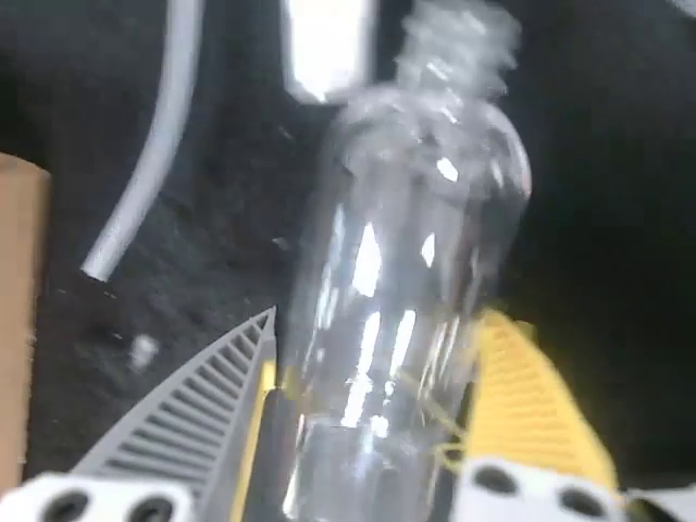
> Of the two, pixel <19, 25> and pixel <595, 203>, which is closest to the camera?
pixel <595, 203>
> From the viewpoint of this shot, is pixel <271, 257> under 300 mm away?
yes
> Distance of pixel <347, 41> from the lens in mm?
126
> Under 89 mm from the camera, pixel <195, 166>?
no
